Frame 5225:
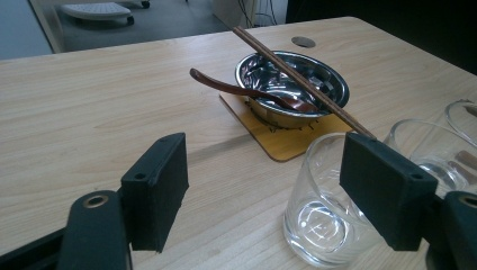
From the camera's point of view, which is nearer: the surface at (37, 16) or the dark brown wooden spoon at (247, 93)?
Checking the surface at (37, 16) against the dark brown wooden spoon at (247, 93), the one with less depth is the dark brown wooden spoon at (247, 93).
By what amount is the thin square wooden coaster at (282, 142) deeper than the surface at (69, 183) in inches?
Compared with the surface at (69, 183), the thin square wooden coaster at (282, 142) is farther from the lens by 2.4 in.
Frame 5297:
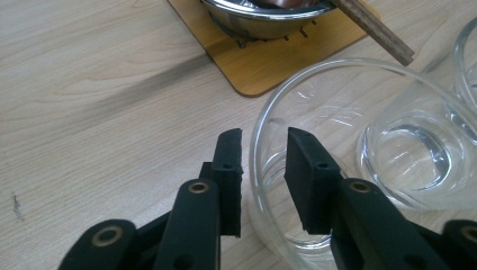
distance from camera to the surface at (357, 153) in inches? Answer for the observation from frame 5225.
Measured from the camera, the surface at (357, 153) is 3.6 in away.
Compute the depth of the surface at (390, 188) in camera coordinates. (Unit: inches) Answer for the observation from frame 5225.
Looking through the camera, the surface at (390, 188) is about 2.9 in away.
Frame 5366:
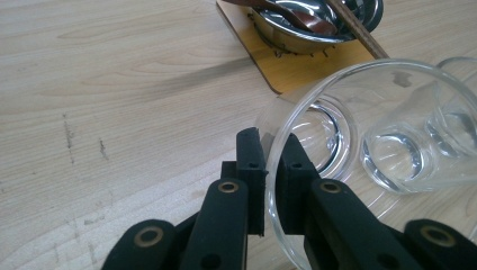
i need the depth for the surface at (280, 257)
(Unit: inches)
The surface at (280, 257) has a depth from the camera of 6.6 in.
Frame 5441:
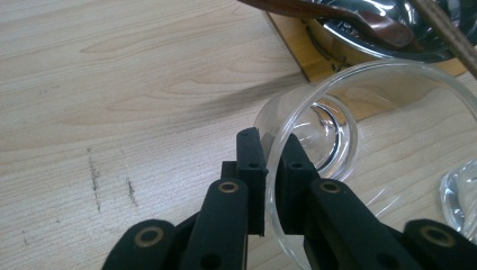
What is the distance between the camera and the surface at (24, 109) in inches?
The camera sees the surface at (24, 109) at a depth of 6.7 in.
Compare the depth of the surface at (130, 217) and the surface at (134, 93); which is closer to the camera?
For the surface at (130, 217) versus the surface at (134, 93), closer to the camera is the surface at (130, 217).
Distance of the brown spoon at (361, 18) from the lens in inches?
The z-distance from the camera to the brown spoon at (361, 18) is 6.2 in.
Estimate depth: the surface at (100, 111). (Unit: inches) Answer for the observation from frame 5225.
The picture puts the surface at (100, 111) at a depth of 11.2 in.
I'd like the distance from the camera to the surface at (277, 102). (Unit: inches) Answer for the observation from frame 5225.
In camera coordinates, the surface at (277, 102) has a depth of 10.7 in.
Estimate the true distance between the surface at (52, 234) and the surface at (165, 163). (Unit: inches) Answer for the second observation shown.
The segment joining the surface at (52, 234) and the surface at (165, 163) has a length of 2.8 in.
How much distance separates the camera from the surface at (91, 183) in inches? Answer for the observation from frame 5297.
The surface at (91, 183) lies at roughly 5.7 in from the camera.
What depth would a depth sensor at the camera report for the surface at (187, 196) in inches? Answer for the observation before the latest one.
The distance between the lens and the surface at (187, 196) is 6.9 in.
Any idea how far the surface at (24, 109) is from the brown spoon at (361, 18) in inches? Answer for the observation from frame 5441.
From the surface at (24, 109) to the brown spoon at (361, 18) it is 9.4 in.
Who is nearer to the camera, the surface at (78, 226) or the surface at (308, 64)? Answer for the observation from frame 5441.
From the camera's viewpoint, the closer of the surface at (78, 226) and the surface at (308, 64) is the surface at (78, 226).
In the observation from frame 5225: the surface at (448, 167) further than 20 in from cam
no
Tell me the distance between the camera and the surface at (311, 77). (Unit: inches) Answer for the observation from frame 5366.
The camera depth at the surface at (311, 77) is 9.2 in.
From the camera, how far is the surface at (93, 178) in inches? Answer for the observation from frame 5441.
The surface at (93, 178) sits 6.2 in from the camera.
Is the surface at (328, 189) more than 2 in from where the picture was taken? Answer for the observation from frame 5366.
yes
